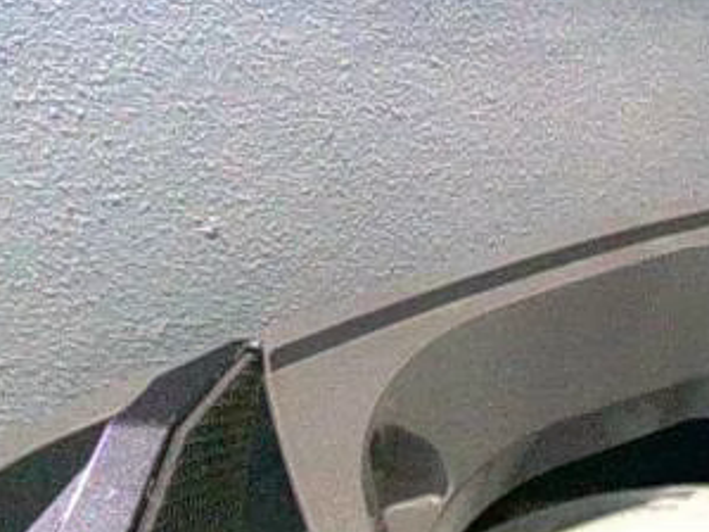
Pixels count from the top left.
Q: Distance of the point at (380, 435) from camera < 0.21 m? (yes/no)
A: no
Q: Is the point at (136, 17) nearer to the camera than the point at (565, 122), or the other way round?
A: point at (136, 17)
Q: How far into the scene is the point at (593, 492), counting from the camera (meters)? Number only.
A: 0.480
Q: How far away does the point at (119, 526) sit from the point where this was shot (meters)? Number only.
A: 0.080
Q: Give me the range from the camera to the point at (250, 124). Use meters. Number only.
A: 0.493
